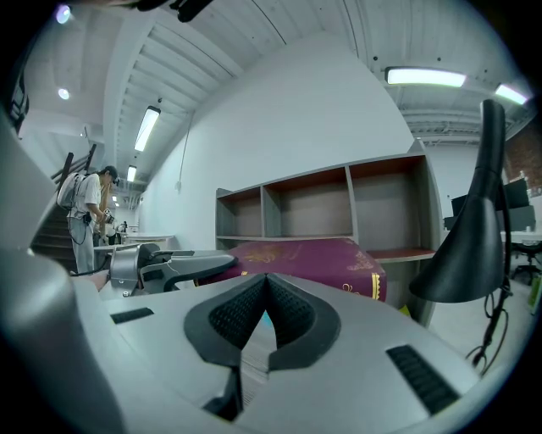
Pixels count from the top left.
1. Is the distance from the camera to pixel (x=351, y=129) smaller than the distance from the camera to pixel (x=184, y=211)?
Yes.
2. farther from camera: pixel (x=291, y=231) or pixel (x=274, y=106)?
Pixel (x=274, y=106).
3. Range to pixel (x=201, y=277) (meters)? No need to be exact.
0.12 meters.
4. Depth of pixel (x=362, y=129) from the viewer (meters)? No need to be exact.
0.42 meters.
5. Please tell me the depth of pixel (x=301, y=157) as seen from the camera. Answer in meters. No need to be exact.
0.57 meters.
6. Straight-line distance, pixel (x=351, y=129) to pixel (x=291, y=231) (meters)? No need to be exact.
0.53 meters.
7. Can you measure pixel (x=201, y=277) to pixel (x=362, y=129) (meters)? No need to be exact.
0.70 meters.
